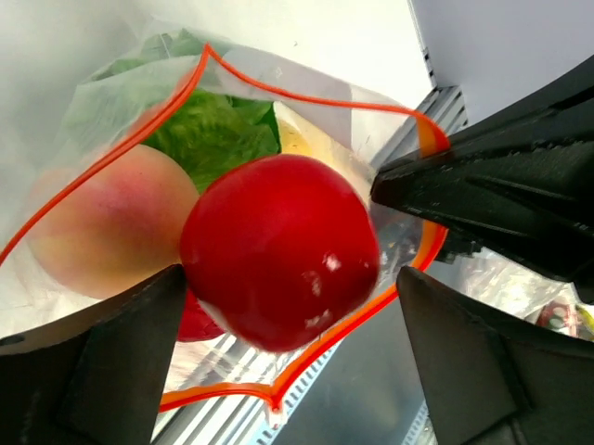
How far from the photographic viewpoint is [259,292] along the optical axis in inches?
4.78

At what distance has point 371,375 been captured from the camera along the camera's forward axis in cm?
58.5

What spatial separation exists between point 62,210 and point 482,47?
2.117 ft

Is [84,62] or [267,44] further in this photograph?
[267,44]

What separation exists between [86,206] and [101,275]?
0.100ft

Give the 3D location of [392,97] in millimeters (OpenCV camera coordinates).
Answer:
(138, -189, 532)

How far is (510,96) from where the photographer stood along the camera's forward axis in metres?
0.614

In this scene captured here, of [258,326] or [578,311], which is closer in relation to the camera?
[258,326]

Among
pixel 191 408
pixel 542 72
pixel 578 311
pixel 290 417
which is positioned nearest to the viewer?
pixel 191 408

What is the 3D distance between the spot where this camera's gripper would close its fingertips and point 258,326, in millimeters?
31

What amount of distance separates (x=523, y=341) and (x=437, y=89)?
0.659 m

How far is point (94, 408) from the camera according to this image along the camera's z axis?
0.262 ft

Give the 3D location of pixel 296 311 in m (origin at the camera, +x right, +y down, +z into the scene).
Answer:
(-0.001, 0.029, 0.123)

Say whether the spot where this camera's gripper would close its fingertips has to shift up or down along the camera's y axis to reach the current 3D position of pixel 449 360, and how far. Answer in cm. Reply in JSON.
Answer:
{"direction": "down", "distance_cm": 1.8}

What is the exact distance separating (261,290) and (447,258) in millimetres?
380

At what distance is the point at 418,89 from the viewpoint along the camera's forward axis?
22.68 inches

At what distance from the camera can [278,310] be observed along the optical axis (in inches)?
4.83

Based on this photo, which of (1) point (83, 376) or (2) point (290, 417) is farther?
(2) point (290, 417)

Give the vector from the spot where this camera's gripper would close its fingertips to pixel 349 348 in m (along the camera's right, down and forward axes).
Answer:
(0.078, 0.164, 0.392)

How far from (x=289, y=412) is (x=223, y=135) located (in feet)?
1.344

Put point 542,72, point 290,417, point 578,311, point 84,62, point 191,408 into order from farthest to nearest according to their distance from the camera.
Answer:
1. point 578,311
2. point 542,72
3. point 290,417
4. point 191,408
5. point 84,62

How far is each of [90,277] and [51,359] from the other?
0.328 ft

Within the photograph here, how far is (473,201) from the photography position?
0.450ft

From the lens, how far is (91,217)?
0.149 m

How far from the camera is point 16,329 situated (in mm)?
264

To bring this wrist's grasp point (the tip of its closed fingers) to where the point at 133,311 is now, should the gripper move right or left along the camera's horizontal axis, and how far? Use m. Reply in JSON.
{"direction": "left", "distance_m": 0.043}

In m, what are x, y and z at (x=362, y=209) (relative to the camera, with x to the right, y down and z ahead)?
(0.024, -0.006, 0.137)
